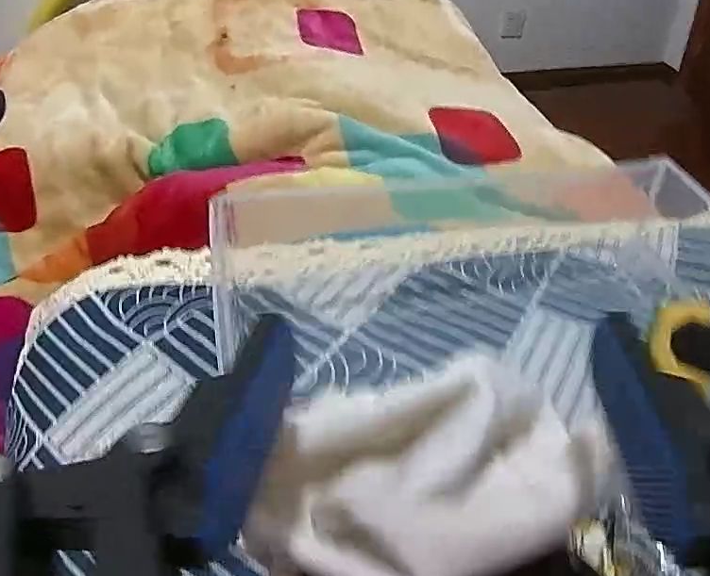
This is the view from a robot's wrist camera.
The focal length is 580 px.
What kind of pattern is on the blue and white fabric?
It has a patchwork-like pattern of stripes and curved concentric lines.
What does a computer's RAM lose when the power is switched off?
The data stored in it
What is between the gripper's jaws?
A crumpled, off-white piece of soft-looking cloth is between the jaws.
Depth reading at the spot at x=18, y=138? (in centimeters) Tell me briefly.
Estimated at 54.0 cm.
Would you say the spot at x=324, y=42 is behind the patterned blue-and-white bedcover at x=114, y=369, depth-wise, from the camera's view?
Yes.
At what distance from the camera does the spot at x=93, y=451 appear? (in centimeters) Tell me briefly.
Estimated at 23.3 cm.
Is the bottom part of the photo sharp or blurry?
The bottom part of the photo is rather blurry.
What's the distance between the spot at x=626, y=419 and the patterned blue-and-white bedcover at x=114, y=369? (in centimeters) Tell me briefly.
Looks like 23.9 cm.
